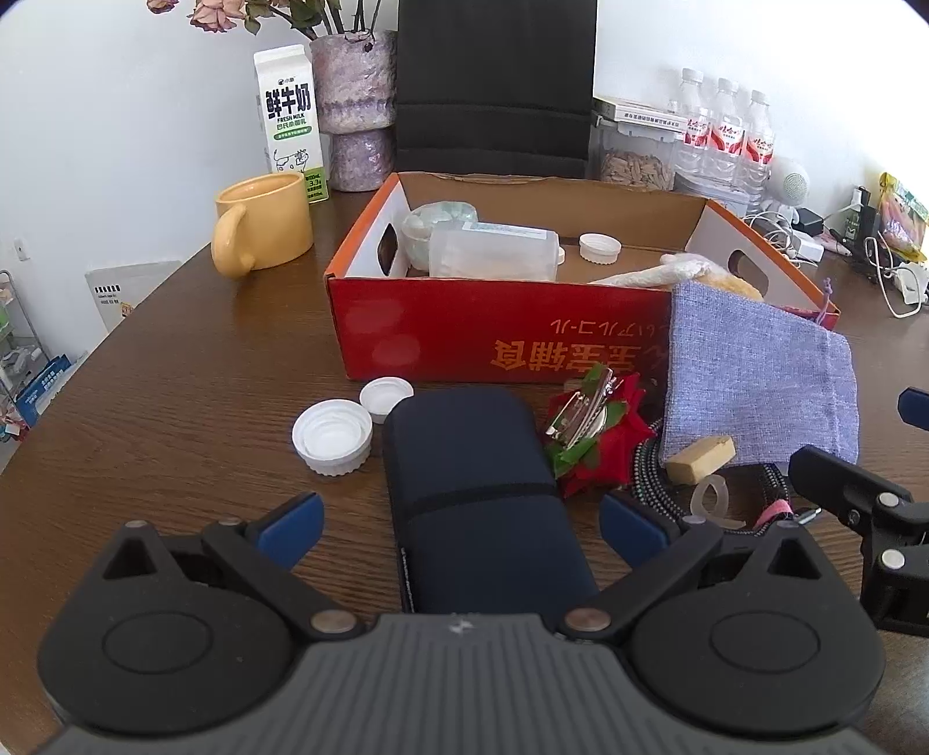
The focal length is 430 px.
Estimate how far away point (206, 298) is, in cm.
35.2
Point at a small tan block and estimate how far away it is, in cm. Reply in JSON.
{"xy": [700, 458], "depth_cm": 17.6}
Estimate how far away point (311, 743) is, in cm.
3.4
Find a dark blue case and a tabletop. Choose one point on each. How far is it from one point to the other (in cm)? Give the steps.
Dark blue case: at (476, 482), depth ~ 17.2 cm
Tabletop: at (173, 419), depth ~ 23.6 cm
Offset in the image plane ~ 19.4 cm
Depth offset = 23.6 - 17.2 = 6.4 cm
Total distance = sqrt(offset in the image plane**2 + depth offset**2) = sqrt(19.4**2 + 6.4**2) = 20.4 cm
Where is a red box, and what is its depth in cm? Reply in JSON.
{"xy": [499, 337], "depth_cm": 23.3}
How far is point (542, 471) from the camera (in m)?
0.18
